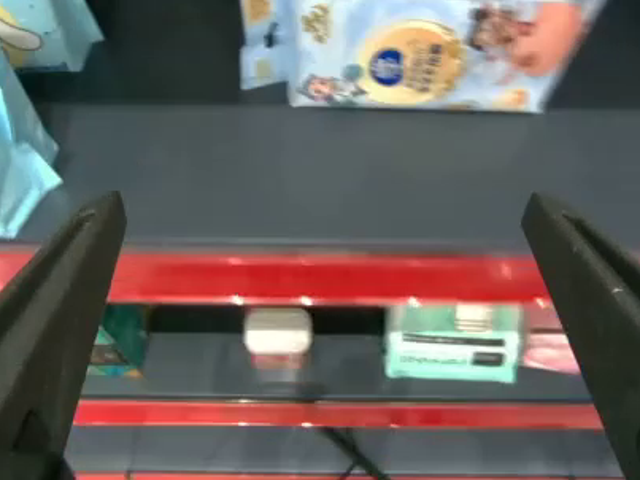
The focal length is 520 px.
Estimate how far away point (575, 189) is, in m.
0.384
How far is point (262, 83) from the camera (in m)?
0.446
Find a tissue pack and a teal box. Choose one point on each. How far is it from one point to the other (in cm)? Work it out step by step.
Tissue pack: pixel (389, 26), depth ≈ 36.1 cm
Teal box: pixel (453, 342), depth ≈ 70.8 cm
Difference in the image plane ≈ 33.0 cm
Depth difference = 70.8 - 36.1 = 34.7 cm
Straight-line distance = sqrt(difference in the image plane^2 + depth difference^2) = sqrt(33.0^2 + 34.7^2) = 47.9 cm
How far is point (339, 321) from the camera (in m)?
0.786
